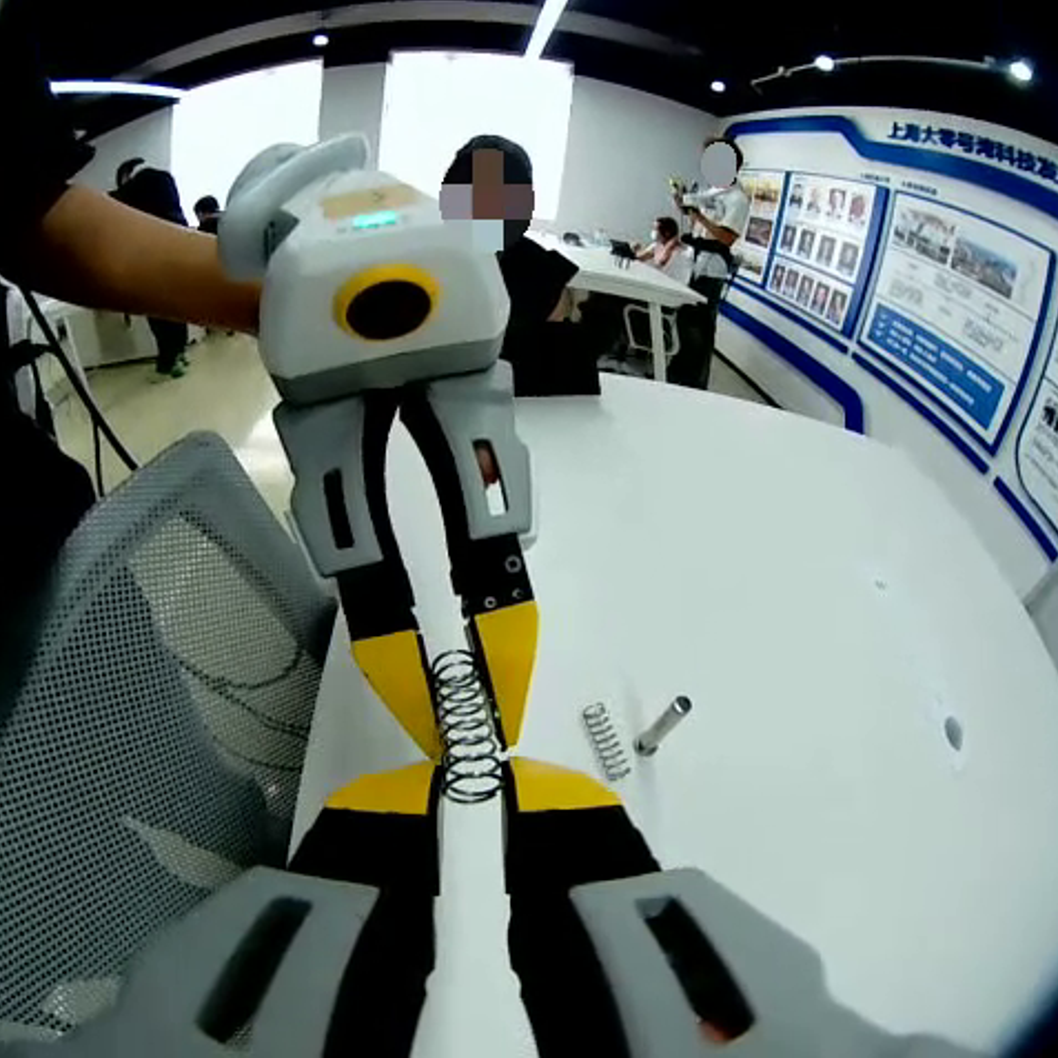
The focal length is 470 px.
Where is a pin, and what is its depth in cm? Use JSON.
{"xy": [664, 728], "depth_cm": 24.8}
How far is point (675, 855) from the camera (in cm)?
21.6
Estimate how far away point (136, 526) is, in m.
0.205
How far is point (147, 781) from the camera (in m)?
0.179
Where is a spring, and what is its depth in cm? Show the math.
Pixel: (466, 721)
Endpoints: (437, 729), (493, 725)
Size in pixels = √((493 − 437)² + (729 − 725)²) = 56 px
Physical size ≈ 1.7 cm
Depth = focal length × physical size / size in pixels = 470 × 1.7 / 56 = 14.3 cm
